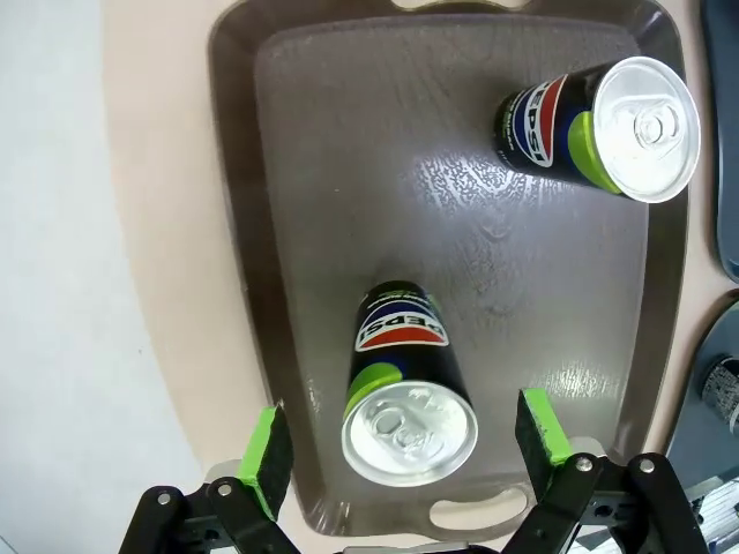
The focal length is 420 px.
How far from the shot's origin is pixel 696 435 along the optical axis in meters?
0.33

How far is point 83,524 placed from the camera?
1.220ft

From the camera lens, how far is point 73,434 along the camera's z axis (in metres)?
0.31

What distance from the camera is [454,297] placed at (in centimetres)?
25.9

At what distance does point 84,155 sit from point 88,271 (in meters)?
0.08

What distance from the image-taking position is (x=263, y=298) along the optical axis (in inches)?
9.55

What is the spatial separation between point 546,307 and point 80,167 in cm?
33.0

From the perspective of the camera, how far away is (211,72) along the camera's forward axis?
187mm

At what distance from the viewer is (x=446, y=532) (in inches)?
12.26

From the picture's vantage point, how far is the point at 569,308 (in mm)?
264

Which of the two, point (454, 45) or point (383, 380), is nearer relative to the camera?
point (383, 380)

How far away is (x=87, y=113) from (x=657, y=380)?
0.45m

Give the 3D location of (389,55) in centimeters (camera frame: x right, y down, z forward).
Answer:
(0.7, -13.5, 20.5)

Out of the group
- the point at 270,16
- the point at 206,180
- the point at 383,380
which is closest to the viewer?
the point at 383,380

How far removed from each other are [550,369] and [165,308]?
27.5cm

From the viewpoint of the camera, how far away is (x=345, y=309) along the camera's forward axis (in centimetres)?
26.0

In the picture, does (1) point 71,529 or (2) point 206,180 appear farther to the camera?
(1) point 71,529

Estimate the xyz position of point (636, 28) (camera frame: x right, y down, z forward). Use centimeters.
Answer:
(16.6, -17.3, 18.9)

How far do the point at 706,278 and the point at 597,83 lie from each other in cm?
25.1

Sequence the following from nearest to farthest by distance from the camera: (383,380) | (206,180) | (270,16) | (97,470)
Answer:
1. (383,380)
2. (270,16)
3. (206,180)
4. (97,470)

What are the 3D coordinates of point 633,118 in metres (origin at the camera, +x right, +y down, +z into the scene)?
(0.085, -0.060, 0.112)

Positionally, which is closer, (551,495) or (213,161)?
(551,495)

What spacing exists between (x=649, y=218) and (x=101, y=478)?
0.53m
